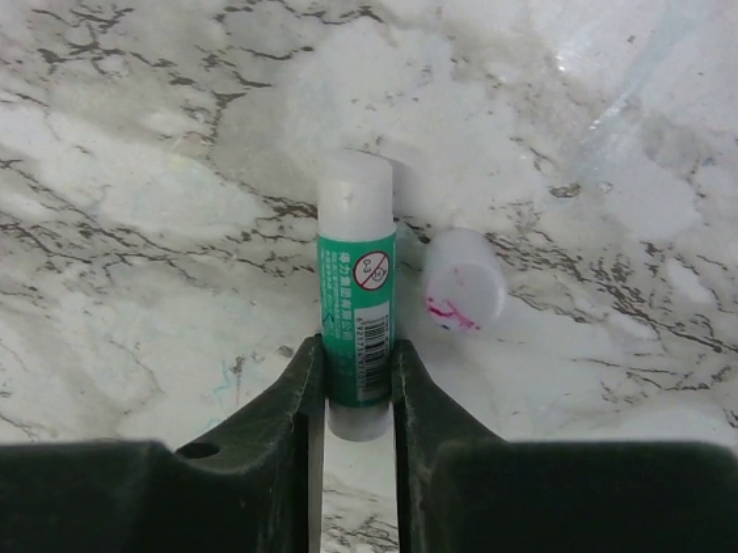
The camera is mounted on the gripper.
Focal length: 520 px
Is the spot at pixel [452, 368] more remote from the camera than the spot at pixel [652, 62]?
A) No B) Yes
B
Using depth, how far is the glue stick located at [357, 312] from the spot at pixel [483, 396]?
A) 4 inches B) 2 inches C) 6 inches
B
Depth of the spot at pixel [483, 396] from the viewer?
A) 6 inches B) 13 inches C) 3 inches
A
